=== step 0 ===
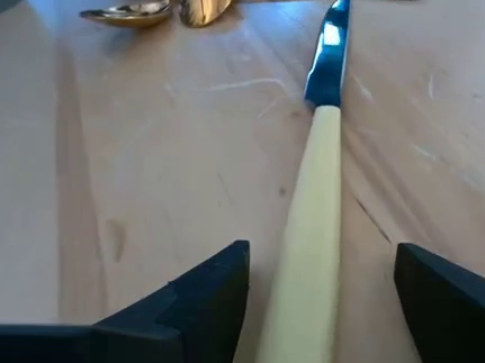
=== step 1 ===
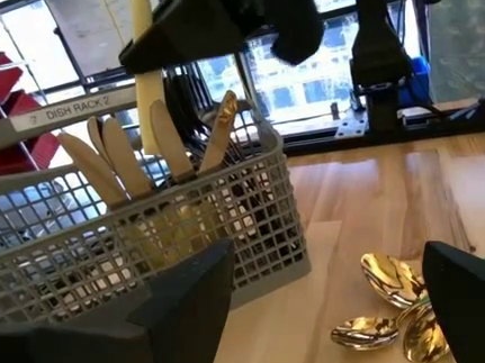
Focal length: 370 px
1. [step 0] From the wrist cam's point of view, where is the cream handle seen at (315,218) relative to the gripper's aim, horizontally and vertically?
Left 0.003 meters; up 0.015 meters
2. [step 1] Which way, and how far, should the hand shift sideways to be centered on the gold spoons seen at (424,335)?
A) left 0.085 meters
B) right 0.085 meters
B)
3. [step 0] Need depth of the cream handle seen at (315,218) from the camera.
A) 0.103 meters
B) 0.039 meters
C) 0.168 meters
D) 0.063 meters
A)
